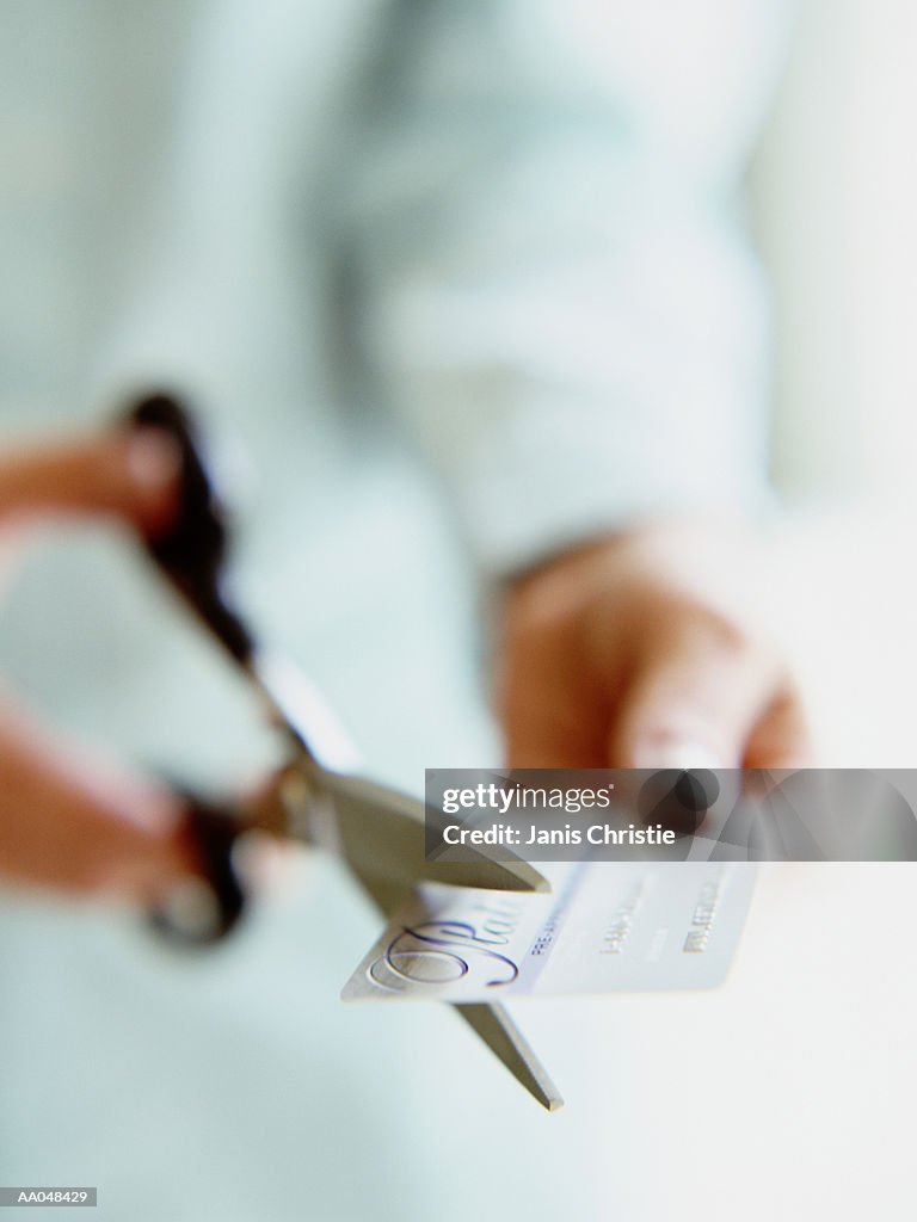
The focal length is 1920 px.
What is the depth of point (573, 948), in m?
0.350
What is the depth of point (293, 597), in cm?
65.0
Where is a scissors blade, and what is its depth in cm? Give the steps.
Location: (492, 1026)
Edge pixels: (369, 880), (558, 1108)
Size in pixels = sqrt((558 - 369)**2 + (1108 - 880)**2) = 296 px
Actual size ~ 5.8 cm
Depth = focal length * actual size / size in pixels = 1920 * 5.8 / 296 = 37.6 cm
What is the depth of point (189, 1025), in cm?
61.9
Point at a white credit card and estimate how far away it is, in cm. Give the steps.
Location: (565, 934)
Edge pixels: (359, 964), (745, 909)
Size in pixels = sqrt((745 - 359)**2 + (964 - 909)**2) = 390 px
Actual size ~ 7.2 cm
Depth = focal length * actual size / size in pixels = 1920 * 7.2 / 390 = 35.4 cm
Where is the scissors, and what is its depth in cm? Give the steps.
Location: (308, 765)
Edge pixels: (128, 413), (548, 1108)
Size in pixels = sqrt((548 - 128)**2 + (1108 - 413)**2) = 812 px
Actual size ~ 20.6 cm
Depth = focal length * actual size / size in pixels = 1920 * 20.6 / 812 = 48.7 cm
